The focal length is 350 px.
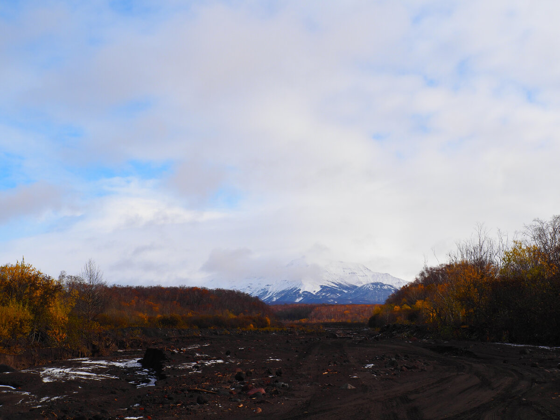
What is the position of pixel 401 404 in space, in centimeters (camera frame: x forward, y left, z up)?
(859, -295, -474)

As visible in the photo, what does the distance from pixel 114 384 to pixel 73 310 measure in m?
23.5

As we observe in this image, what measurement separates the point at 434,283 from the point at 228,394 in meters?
25.1

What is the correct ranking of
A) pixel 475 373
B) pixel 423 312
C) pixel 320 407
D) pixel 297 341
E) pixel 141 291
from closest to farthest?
pixel 320 407
pixel 475 373
pixel 297 341
pixel 423 312
pixel 141 291

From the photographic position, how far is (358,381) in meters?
11.8

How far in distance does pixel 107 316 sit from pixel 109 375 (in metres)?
24.3

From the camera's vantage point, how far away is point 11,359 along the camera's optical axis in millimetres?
14352

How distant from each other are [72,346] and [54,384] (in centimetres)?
882

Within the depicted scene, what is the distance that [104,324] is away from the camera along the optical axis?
111 ft

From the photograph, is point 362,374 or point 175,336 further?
point 175,336

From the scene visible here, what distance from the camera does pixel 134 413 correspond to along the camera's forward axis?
8.44 meters

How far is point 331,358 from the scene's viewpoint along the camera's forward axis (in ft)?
61.9

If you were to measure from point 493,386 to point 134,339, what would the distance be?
23.8 m

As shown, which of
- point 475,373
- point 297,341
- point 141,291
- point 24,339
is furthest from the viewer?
point 141,291

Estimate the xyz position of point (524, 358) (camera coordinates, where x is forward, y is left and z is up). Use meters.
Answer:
(14.65, -10.17, -6.17)

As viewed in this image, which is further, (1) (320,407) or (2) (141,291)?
(2) (141,291)

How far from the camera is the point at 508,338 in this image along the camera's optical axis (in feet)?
69.0

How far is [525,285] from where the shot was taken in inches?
808

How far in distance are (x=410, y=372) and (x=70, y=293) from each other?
919 inches

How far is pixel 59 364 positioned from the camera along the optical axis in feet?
49.6

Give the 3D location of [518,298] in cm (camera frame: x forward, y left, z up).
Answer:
(2059, -1394, -520)

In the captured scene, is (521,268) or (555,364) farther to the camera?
(521,268)

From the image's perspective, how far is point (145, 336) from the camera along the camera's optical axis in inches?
1175
